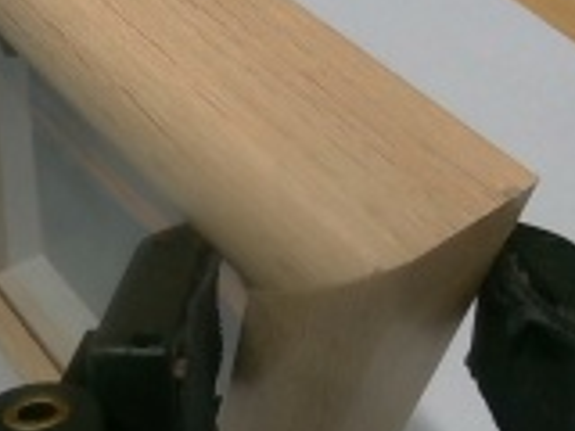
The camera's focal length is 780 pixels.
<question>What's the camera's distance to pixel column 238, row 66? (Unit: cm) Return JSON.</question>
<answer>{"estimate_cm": 8.9}</answer>
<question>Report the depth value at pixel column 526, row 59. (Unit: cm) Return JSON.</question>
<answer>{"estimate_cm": 34.0}</answer>
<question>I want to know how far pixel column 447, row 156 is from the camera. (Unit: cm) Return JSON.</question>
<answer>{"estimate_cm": 8.4}</answer>
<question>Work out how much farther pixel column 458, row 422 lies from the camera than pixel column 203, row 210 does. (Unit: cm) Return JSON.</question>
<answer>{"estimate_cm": 12.9}</answer>
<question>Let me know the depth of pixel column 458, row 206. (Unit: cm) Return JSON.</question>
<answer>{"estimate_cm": 8.0}</answer>
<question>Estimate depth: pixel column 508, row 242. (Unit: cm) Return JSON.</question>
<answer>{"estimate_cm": 9.5}</answer>
